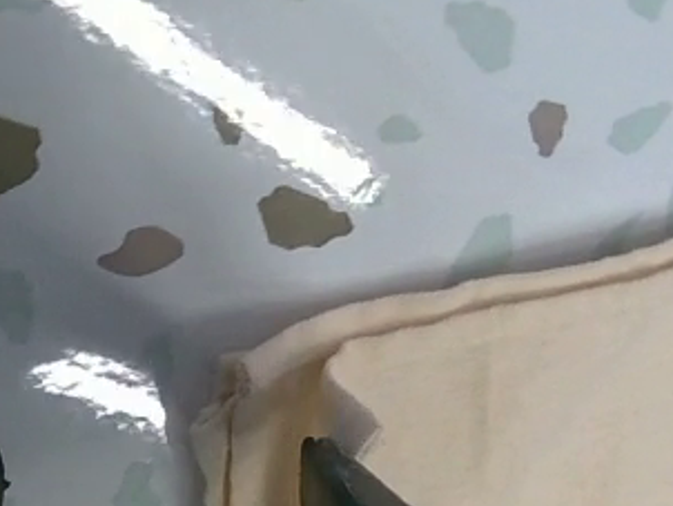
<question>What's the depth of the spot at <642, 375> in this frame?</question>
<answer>I'd estimate 0.210 meters.</answer>
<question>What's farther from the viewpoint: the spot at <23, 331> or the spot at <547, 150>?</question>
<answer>That would be the spot at <547, 150>.</answer>
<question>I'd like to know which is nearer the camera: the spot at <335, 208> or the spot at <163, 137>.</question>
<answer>The spot at <163, 137>.</answer>
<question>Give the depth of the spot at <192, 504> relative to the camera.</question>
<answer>0.166 meters.</answer>
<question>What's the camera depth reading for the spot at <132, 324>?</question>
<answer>0.145 meters or so.</answer>
